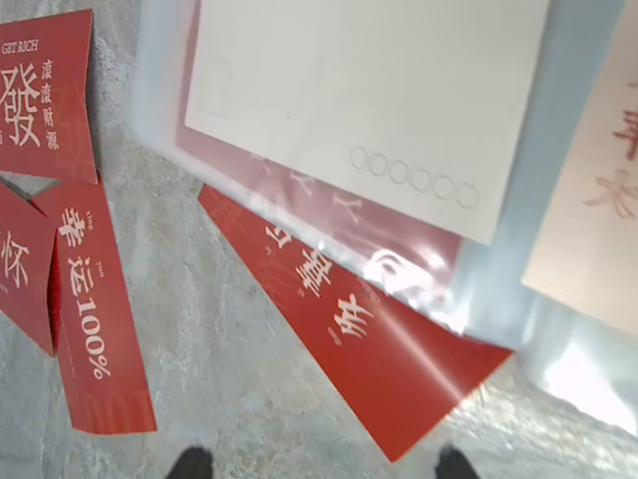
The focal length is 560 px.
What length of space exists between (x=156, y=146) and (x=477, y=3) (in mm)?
172

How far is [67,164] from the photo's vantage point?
0.339m

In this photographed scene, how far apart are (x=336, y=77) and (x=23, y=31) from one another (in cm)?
25.5

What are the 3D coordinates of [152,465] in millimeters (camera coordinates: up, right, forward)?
(-118, -96, 347)

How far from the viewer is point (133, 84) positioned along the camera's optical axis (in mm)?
292

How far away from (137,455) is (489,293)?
0.839ft

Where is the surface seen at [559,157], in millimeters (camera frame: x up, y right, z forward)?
(23, 69, 160)

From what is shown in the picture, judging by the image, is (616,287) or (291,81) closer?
(616,287)

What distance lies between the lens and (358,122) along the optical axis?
7.72 inches

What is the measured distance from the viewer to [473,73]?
168 millimetres

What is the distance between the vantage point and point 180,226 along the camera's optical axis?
297 millimetres

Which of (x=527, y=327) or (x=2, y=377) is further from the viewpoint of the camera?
(x=2, y=377)

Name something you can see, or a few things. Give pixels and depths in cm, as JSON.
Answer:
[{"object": "group", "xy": [93, 317], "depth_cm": 35.2}]

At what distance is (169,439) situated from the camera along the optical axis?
13.12 inches

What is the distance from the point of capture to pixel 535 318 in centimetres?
17.6

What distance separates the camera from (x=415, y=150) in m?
0.185

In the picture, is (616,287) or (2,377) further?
(2,377)

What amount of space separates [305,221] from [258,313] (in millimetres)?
70
